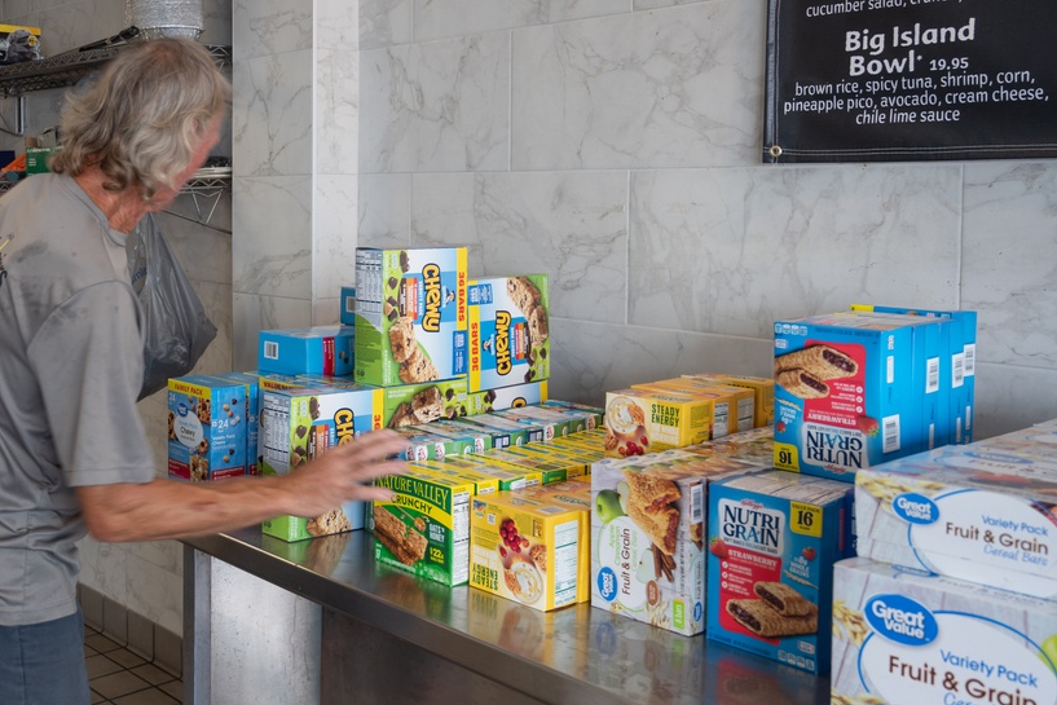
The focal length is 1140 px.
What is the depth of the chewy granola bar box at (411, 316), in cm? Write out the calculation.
Endpoints: (408, 248), (408, 384)
Real size ~ 24.1 cm
Size in the image = 384 - 248 = 136 px
Distance = focal length * real size / size in the image = 1140 * 24.1 / 136 = 202.0 cm
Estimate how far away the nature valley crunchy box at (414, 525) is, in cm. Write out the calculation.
Endpoints: (421, 466), (421, 577)
Real size ~ 16.9 cm
Size in the image = 577 - 466 = 111 px
Distance = focal length * real size / size in the image = 1140 * 16.9 / 111 = 173.6 cm
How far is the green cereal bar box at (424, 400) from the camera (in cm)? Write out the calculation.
Endpoints: (383, 408), (467, 399)
Real size ~ 15.4 cm
Size in the image = sqrt((467 - 383)**2 + (408 - 399)**2) = 84 px
Distance = focal length * real size / size in the image = 1140 * 15.4 / 84 = 209.0 cm
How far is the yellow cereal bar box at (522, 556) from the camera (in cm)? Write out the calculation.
Endpoints: (533, 486), (534, 608)
Real size ~ 17.3 cm
Size in the image = sqrt((534 - 533)**2 + (608 - 486)**2) = 122 px
Distance = focal length * real size / size in the image = 1140 * 17.3 / 122 = 161.7 cm
